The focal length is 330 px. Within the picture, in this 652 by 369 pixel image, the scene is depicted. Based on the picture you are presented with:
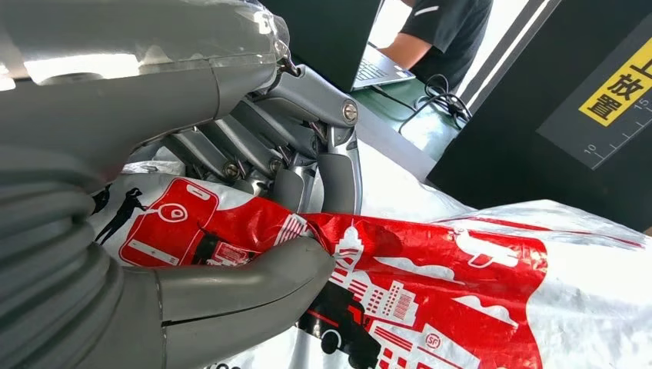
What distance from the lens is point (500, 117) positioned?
0.275 metres

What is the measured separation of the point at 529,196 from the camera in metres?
0.279

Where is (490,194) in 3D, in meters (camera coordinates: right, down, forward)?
(0.147, 0.007, 0.300)

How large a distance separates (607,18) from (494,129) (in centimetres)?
9.9

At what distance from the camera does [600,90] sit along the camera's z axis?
22.9 cm

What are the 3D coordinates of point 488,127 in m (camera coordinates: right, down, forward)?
(0.138, -0.051, 0.284)

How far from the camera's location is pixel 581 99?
0.237 meters

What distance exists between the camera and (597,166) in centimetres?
24.3

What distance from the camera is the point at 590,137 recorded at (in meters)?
0.240

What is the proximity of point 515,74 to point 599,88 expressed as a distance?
5.5 centimetres

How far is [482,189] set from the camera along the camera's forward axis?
30.3 cm

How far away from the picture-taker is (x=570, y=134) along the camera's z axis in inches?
9.74

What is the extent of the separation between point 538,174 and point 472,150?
5.6 centimetres

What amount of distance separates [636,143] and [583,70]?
61 mm

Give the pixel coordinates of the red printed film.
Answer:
[430, 268]
